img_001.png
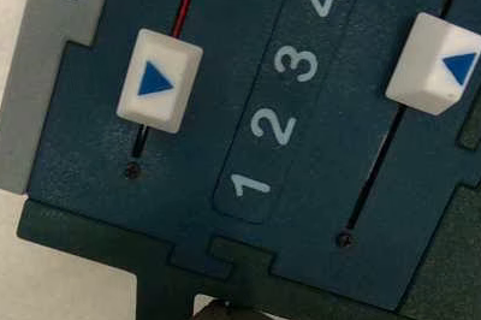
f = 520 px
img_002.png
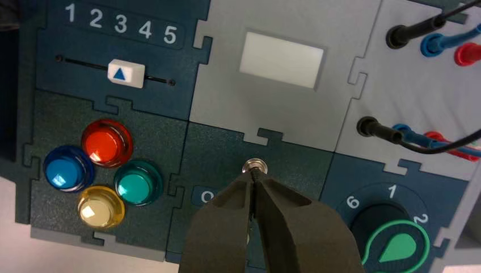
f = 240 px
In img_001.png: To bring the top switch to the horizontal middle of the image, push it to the left.
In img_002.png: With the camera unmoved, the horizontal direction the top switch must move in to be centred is right.
